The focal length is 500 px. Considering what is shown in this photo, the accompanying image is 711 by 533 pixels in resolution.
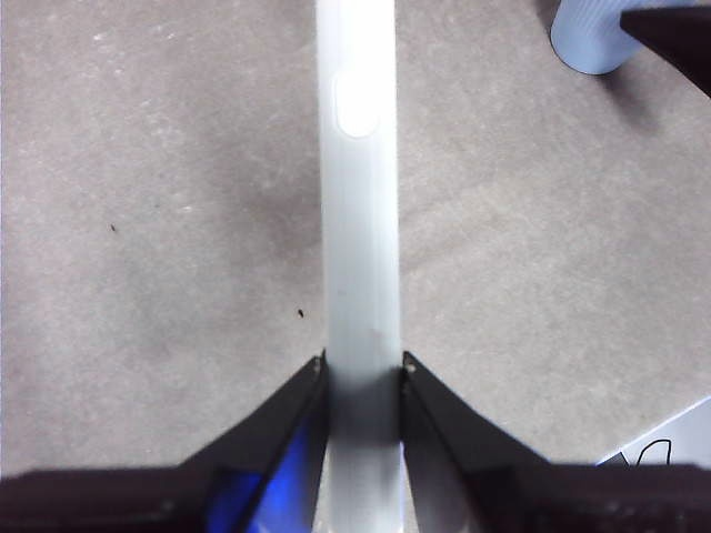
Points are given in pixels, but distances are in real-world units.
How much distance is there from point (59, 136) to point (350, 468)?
30.9 cm

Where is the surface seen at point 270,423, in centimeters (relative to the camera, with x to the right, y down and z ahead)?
(-1.7, 2.9, 9.2)

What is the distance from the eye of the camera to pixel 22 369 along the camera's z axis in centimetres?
28.6

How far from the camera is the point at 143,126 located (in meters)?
0.33

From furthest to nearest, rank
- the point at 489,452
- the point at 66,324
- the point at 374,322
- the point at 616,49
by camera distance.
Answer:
the point at 616,49 > the point at 66,324 > the point at 374,322 > the point at 489,452

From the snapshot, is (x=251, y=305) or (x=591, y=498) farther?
(x=251, y=305)

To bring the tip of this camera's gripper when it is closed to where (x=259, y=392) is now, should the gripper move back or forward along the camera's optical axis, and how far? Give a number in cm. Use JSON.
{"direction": "forward", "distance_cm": 16.8}

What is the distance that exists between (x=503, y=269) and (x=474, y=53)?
0.16 m

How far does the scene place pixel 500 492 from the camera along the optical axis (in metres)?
0.06

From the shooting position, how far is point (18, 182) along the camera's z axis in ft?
1.03

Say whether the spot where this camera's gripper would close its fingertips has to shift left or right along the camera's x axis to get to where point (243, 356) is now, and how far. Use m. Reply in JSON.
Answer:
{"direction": "left", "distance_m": 0.071}

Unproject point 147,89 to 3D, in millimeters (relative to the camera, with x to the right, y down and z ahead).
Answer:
(-143, -118, 334)

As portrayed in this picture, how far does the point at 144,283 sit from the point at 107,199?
0.06m

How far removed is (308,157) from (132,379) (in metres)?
0.17

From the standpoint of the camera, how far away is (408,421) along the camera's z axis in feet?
0.37

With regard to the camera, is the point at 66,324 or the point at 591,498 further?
the point at 66,324

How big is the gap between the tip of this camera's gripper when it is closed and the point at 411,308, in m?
0.19

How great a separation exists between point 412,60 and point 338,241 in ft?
0.91

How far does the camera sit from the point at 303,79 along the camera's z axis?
13.54 inches

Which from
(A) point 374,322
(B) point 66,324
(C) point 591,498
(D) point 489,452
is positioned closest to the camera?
(C) point 591,498

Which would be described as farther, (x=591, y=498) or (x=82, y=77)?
(x=82, y=77)

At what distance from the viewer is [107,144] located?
323mm

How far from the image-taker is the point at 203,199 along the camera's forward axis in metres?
0.32

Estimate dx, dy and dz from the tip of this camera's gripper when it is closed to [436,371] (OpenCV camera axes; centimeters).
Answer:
(4.2, 3.2, 17.7)

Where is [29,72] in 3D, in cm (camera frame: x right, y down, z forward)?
(-22.0, -12.8, 33.2)

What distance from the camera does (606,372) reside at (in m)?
0.31

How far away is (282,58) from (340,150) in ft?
0.87
